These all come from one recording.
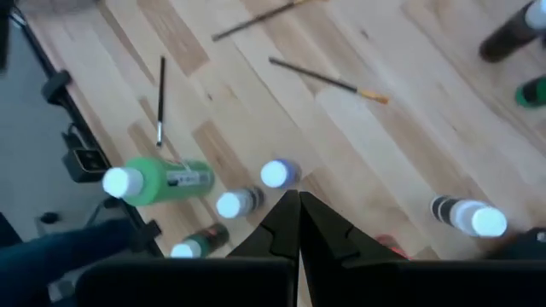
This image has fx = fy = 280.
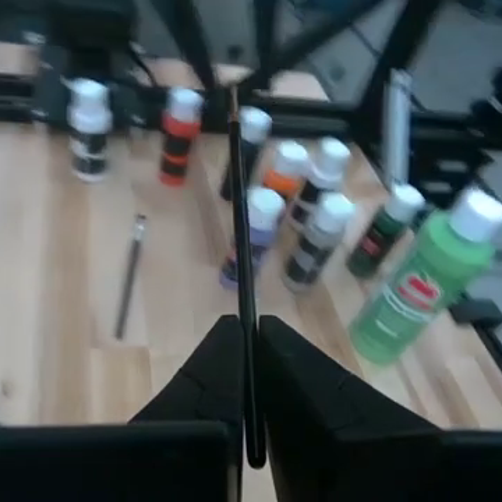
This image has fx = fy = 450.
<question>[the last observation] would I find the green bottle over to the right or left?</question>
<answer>right</answer>
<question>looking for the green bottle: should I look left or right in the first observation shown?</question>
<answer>left</answer>
